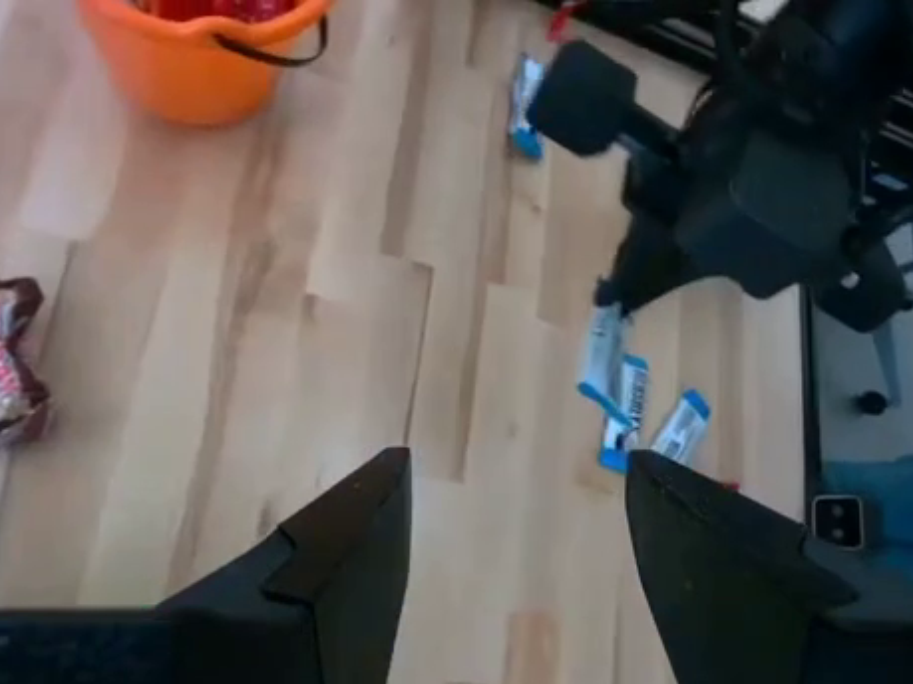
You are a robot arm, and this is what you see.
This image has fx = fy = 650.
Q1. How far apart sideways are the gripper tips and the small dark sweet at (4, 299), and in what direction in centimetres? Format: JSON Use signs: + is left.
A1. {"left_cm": 26.6}

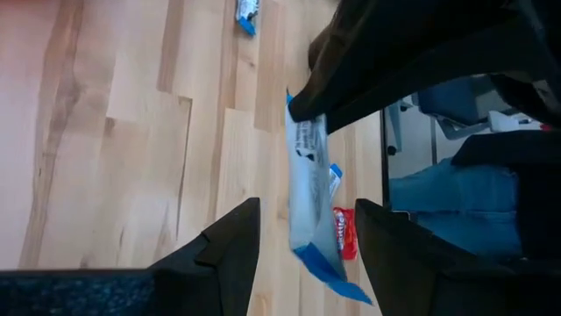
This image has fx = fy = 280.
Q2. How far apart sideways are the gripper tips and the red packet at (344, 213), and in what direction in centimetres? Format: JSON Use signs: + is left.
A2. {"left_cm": -8.5}

